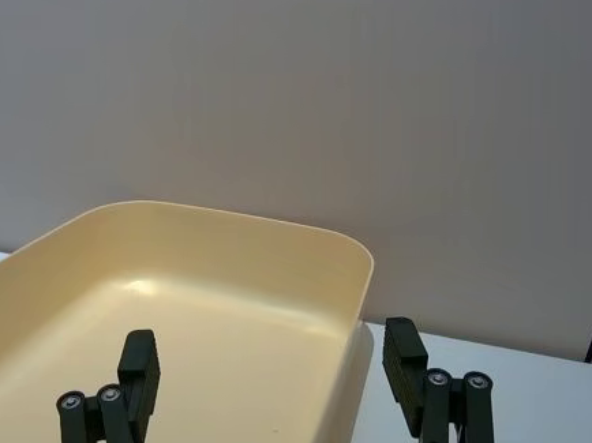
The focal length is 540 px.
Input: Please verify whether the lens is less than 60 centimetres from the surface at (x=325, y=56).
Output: Yes.
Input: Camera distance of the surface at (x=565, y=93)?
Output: 34.4 centimetres.
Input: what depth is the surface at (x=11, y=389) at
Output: 36.1 centimetres.
